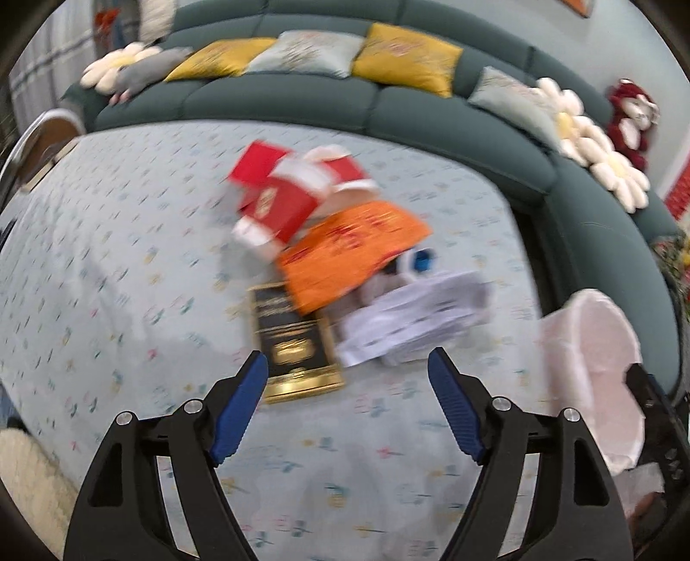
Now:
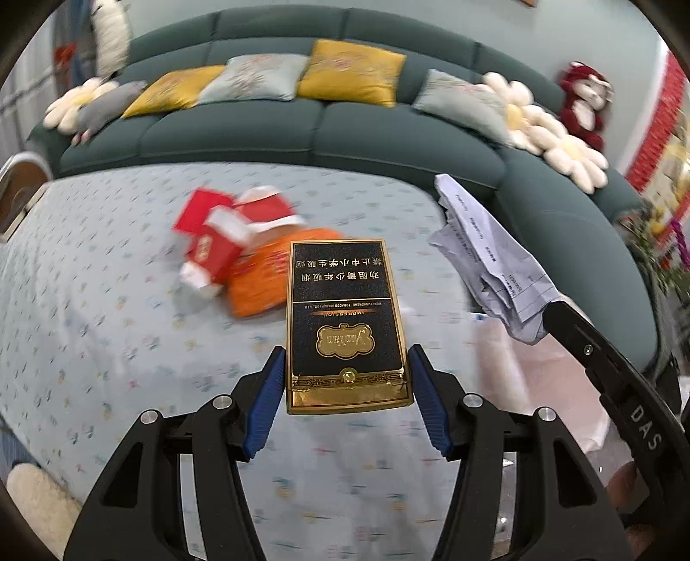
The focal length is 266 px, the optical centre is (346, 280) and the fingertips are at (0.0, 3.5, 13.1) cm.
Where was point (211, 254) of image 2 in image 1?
[275, 209]
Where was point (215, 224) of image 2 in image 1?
[286, 174]
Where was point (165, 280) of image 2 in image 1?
[209, 234]
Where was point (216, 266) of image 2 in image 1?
[281, 222]
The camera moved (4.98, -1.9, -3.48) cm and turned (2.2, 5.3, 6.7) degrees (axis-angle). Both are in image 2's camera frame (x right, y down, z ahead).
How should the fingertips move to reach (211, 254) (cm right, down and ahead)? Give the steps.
Same point in image 1: (275, 209)
Lens distortion: too large to triangulate
Depth by eye ~ 23.7 cm
Right of the camera ~ -13.2 cm
Down from the camera ~ -2.6 cm
From the fingertips = (right, down, depth) - fingertips = (-13.2, -2.6, 23.7) - (0.0, 3.5, 13.1) = (-13.2, -6.1, 10.6) cm
Between the fingers? no
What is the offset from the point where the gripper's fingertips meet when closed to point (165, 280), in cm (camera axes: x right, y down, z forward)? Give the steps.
Same point in image 1: (209, 234)
Lens distortion: too large to triangulate
Depth by eye ~ 26.9 cm
Right of the camera ~ -21.9 cm
Down from the camera ~ 0.0 cm
From the fingertips = (right, down, depth) - fingertips = (-21.9, 0.0, 26.9) - (0.0, 3.5, 13.1) = (-21.9, -3.5, 13.8) cm
Between the fingers? no
